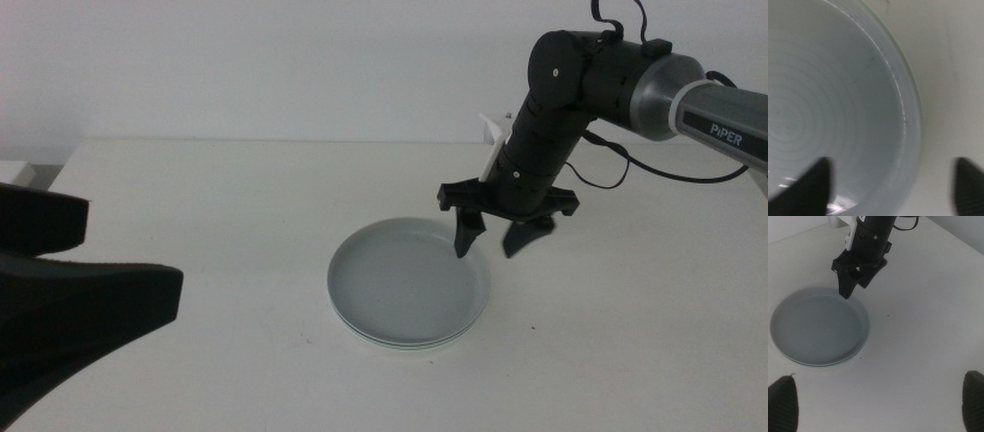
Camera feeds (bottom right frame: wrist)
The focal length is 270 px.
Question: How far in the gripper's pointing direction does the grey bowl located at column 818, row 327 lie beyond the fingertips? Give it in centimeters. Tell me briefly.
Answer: Estimated 40.1 centimetres.

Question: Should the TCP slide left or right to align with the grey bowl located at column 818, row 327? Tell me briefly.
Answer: Left, I think.

